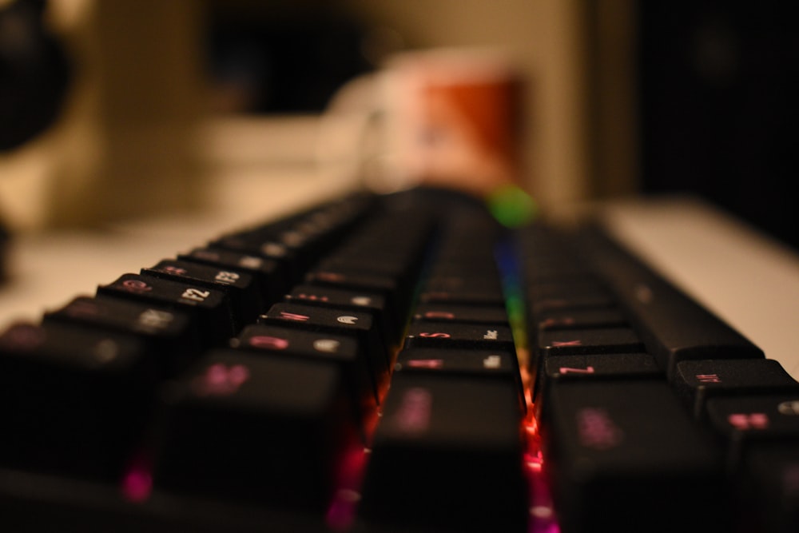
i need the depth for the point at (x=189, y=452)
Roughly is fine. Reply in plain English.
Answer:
About 0.16m.
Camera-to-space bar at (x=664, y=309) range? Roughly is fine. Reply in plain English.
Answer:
Looks like 0.23m.
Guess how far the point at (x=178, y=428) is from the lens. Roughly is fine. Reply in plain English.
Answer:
Roughly 0.16m from the viewpoint.
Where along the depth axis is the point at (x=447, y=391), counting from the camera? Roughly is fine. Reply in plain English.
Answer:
The depth is 0.17m.
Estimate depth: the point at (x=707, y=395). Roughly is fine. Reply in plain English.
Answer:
Its depth is about 0.18m.
